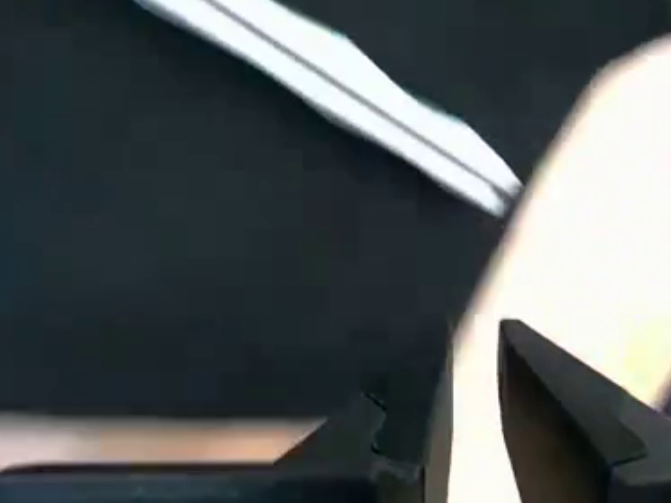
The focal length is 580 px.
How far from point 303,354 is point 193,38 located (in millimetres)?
66

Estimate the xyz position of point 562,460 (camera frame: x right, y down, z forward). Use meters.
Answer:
(0.028, 0.026, 0.069)

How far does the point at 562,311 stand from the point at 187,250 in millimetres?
117

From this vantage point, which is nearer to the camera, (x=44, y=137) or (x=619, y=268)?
(x=44, y=137)

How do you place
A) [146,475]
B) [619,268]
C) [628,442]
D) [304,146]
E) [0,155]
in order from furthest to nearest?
[619,268] > [304,146] > [0,155] > [628,442] > [146,475]

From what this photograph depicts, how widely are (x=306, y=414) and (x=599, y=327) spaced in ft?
0.358

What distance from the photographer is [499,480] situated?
19.0cm

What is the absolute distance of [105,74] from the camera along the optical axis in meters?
0.085

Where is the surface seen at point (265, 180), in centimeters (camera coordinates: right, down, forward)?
(-1.2, -1.2, 10.4)

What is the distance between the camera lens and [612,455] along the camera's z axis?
56mm

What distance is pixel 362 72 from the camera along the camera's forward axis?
0.104m

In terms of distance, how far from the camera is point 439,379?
0.077 metres

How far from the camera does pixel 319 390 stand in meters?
0.132

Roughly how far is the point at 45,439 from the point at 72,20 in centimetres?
6.7

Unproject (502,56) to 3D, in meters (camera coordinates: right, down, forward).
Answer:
(0.035, -0.041, 0.119)

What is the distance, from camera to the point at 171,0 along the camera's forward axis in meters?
0.084

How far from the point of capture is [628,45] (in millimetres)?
140

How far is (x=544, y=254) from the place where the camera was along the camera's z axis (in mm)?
156

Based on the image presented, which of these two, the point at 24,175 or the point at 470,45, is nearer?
the point at 24,175

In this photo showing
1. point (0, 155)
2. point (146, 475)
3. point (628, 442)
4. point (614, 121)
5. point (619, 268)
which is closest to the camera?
point (146, 475)

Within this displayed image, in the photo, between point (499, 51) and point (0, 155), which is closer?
point (0, 155)

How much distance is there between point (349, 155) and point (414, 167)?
1.6 cm
